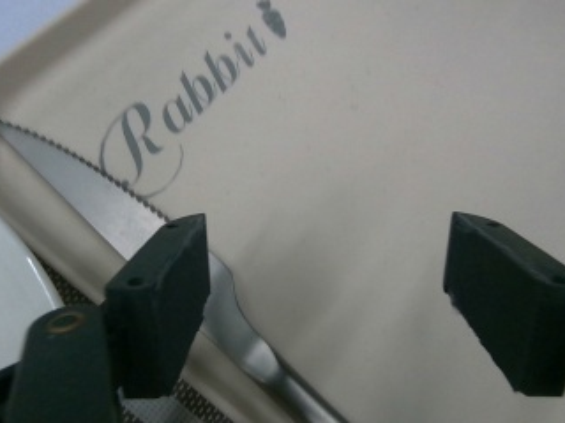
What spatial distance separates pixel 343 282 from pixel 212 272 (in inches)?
1.85

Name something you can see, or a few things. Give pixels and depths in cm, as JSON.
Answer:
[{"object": "knife", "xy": [113, 207], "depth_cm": 13.5}]

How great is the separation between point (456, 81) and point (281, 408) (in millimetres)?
153

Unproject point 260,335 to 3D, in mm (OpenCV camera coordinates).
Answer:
(-7, 42, 131)

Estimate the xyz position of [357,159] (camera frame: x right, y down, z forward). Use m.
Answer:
(0.030, -0.021, 0.153)

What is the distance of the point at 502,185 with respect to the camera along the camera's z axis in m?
0.159

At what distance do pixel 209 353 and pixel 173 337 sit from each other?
0.192ft

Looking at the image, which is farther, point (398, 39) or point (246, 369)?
point (398, 39)

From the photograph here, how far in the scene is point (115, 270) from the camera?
0.131 meters

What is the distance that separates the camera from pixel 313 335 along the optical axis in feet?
0.437

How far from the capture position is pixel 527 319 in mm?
69

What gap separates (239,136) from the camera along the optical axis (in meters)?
0.149

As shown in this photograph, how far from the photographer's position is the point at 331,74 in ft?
0.530

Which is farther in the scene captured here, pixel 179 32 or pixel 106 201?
pixel 179 32

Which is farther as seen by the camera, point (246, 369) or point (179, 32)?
point (179, 32)

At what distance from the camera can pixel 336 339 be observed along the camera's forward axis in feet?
0.439

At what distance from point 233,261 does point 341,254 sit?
4.0 centimetres

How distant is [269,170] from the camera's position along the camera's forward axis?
14.7cm
